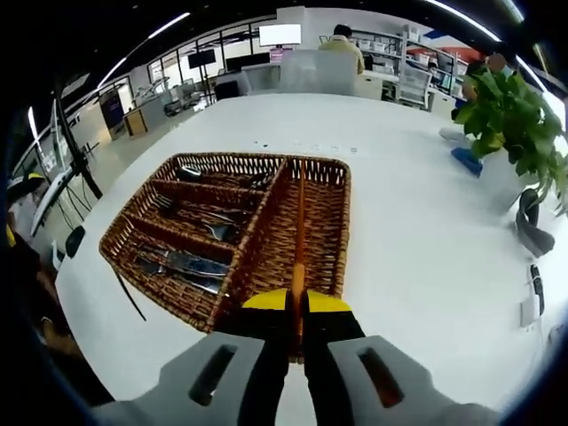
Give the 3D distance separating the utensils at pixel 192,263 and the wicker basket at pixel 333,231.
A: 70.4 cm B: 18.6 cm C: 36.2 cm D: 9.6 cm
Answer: B
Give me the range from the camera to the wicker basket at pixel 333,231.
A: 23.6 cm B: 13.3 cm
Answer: A
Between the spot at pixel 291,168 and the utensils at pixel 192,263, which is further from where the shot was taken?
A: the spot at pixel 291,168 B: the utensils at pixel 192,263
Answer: A
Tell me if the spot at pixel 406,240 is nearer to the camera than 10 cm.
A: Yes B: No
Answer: B
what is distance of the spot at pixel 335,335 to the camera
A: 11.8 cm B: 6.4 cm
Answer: B
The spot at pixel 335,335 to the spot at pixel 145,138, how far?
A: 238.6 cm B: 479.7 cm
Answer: B
